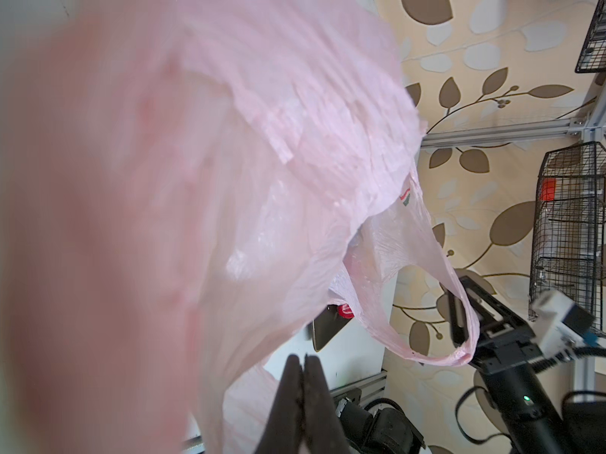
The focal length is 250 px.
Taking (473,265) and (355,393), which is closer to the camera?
(355,393)

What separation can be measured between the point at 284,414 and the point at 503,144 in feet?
3.169

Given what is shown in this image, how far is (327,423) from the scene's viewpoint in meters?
0.064

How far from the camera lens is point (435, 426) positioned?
66.6 cm

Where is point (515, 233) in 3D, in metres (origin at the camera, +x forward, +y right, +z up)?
(0.683, 0.580, -0.018)

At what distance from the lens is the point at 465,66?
60.4cm

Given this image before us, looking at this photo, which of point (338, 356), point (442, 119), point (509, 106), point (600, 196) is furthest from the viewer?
point (442, 119)

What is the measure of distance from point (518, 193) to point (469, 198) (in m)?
0.116

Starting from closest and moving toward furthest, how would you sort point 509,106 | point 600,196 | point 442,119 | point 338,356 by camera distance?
point 338,356
point 600,196
point 509,106
point 442,119

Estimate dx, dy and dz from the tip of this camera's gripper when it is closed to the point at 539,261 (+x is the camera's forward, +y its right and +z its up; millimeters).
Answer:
(465, 530, -23)

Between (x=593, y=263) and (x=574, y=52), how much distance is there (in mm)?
421

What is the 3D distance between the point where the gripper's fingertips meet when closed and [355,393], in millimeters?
574

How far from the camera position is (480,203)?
75.3cm

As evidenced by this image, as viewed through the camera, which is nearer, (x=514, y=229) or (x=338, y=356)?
(x=338, y=356)

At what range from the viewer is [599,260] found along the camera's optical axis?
0.556 meters

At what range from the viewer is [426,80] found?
2.191ft

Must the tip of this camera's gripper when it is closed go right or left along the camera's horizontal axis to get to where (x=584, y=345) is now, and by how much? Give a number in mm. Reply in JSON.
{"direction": "right", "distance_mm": 326}

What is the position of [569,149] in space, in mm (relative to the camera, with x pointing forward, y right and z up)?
(611, 652, 178)

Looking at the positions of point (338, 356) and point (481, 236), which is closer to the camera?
point (338, 356)

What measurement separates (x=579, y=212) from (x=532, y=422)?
55.4 cm

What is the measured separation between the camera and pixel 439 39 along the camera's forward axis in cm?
56.1

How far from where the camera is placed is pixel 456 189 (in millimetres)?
802

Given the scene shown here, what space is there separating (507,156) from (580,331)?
0.623m

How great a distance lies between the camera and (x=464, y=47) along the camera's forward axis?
56.2 cm

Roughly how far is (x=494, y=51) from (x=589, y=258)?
482 mm

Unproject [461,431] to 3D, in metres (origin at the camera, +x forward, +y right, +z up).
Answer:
(0.631, 0.400, -0.483)

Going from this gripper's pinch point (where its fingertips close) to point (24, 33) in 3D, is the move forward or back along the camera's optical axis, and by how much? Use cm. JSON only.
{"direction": "forward", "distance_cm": 5.3}
